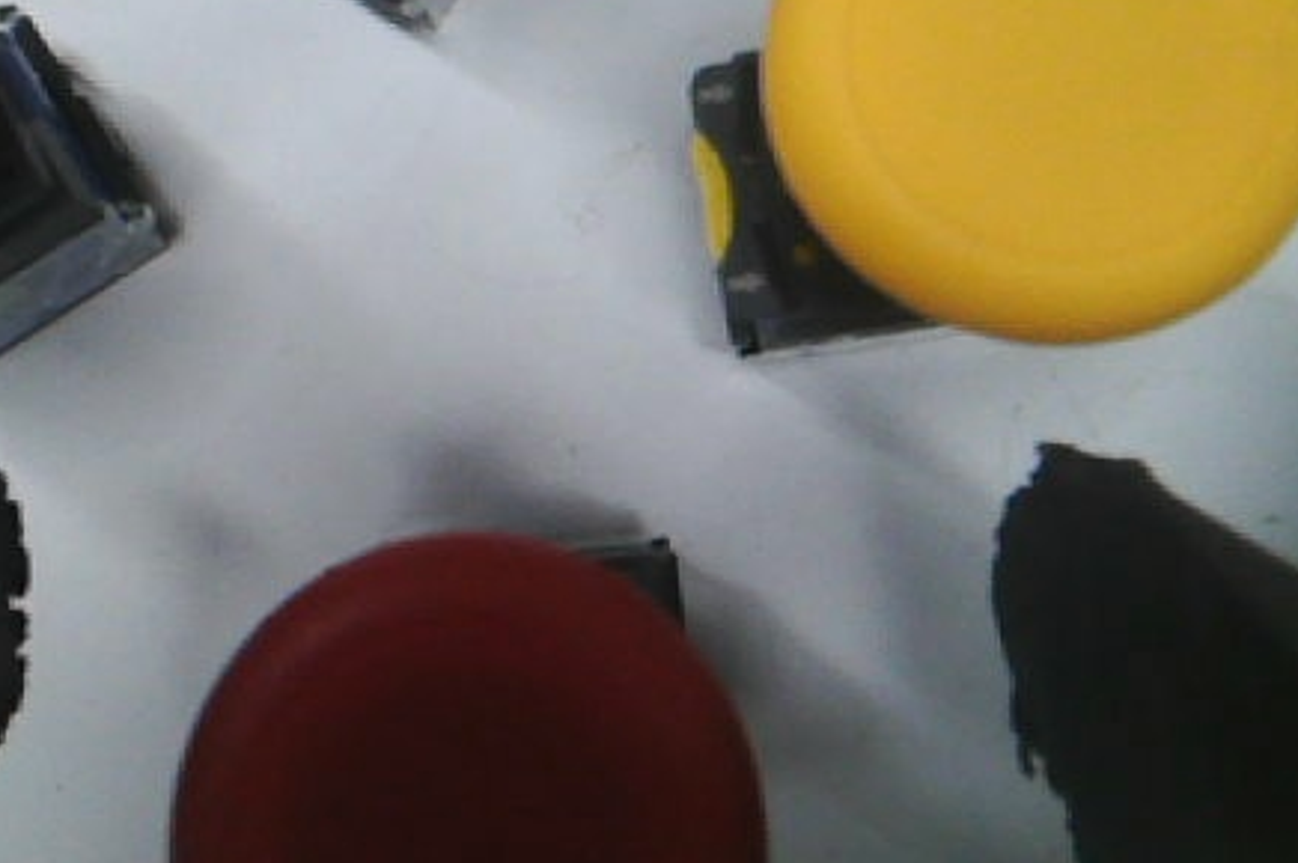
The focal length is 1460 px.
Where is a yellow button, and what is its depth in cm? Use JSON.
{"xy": [1055, 72], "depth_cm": 9.9}
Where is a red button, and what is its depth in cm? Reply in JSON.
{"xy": [471, 787], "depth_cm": 9.3}
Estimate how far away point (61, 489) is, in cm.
17.3
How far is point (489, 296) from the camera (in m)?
0.174
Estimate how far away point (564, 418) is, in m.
0.171
